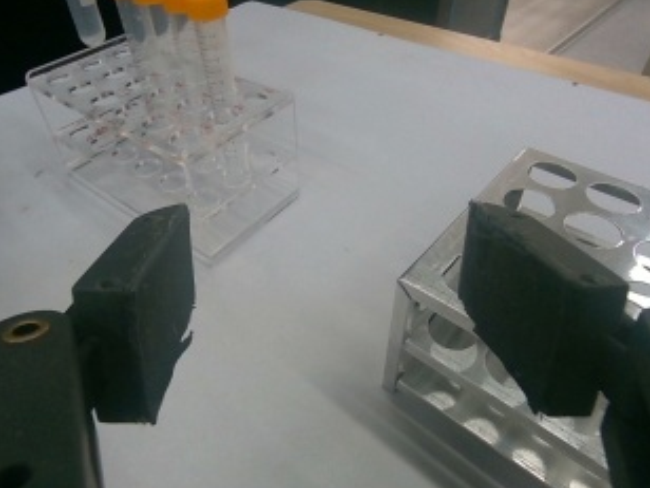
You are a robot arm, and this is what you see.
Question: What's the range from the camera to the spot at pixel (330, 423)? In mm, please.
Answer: around 193 mm

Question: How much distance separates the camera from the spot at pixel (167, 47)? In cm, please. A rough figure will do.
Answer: around 26 cm

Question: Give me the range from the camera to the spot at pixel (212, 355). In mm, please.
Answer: around 215 mm

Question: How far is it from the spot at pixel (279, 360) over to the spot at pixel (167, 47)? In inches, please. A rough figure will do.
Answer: around 7 in

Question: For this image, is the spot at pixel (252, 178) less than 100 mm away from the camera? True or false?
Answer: false

